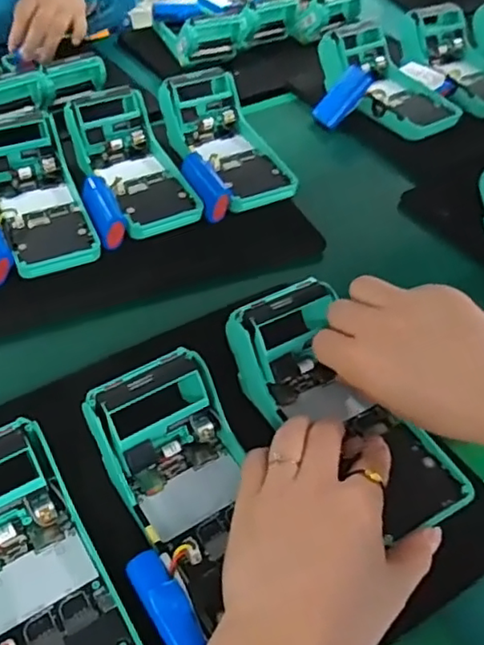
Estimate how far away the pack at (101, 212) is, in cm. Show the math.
Opposite edges: (88, 176), (119, 246)
Actual size ≈ 6.9 cm
Apparent size = √((119 - 88)² + (246 - 176)²) = 77 px
Focal length ≈ 590 px
Depth = focal length · actual size / apparent size = 590 · 6.9 / 77 = 52.9 cm
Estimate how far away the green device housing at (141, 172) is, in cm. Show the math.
Opposite edges: (87, 93), (165, 233)
Actual size ≈ 15.5 cm
Apparent size = √((165 - 87)² + (233 - 93)²) = 160 px
Depth = focal length · actual size / apparent size = 590 · 15.5 / 160 = 57.2 cm
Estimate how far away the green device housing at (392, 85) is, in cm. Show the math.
Opposite edges: (327, 33), (429, 137)
Actual size ≈ 16.7 cm
Apparent size = √((429 - 327)² + (137 - 33)²) = 146 px
Depth = focal length · actual size / apparent size = 590 · 16.7 / 146 = 67.5 cm
